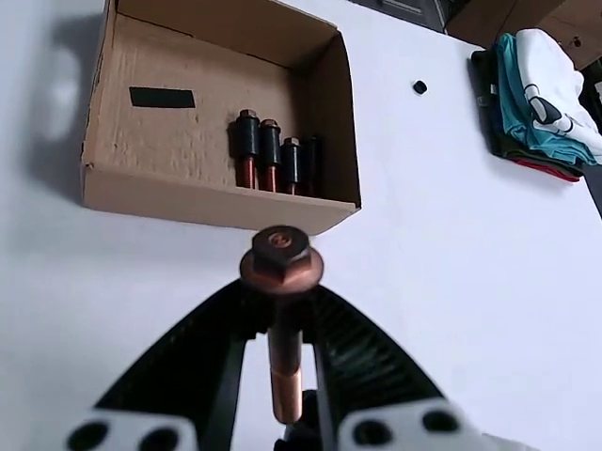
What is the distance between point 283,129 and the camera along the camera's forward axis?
0.41 m

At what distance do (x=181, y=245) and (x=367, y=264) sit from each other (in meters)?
0.17

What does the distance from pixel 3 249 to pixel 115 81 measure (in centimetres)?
16.2

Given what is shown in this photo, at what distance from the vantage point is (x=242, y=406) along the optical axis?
29.7 cm

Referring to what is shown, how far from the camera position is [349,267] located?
38.5 centimetres

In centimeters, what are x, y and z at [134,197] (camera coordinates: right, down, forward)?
(-11.3, -1.8, 28.6)

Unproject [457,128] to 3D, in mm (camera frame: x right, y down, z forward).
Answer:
(203, -126, 554)

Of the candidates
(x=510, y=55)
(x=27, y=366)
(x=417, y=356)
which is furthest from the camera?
(x=510, y=55)

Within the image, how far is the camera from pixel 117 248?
0.30 meters

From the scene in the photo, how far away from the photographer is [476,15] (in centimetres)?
208.2

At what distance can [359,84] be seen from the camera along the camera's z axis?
49.8 cm

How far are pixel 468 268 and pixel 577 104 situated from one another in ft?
1.13

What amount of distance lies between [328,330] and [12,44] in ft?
1.18

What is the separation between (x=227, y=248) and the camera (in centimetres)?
33.8

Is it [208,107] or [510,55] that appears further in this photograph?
[510,55]

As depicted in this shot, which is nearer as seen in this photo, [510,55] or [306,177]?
[306,177]

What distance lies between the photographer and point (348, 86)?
0.39 metres

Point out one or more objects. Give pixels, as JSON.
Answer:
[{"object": "copper-coloured bolt", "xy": [283, 357]}]
